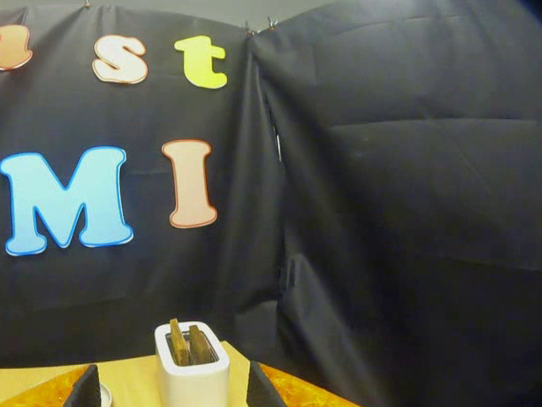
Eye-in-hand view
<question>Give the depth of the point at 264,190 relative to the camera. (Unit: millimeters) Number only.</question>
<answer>1129</answer>
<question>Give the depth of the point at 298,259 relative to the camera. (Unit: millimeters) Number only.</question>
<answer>1096</answer>
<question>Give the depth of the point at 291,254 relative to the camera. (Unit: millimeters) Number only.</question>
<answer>1119</answer>
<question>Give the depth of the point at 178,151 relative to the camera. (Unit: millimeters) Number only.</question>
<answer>946</answer>
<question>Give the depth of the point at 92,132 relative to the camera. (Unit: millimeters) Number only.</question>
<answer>767</answer>
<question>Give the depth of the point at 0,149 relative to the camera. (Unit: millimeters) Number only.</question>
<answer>578</answer>
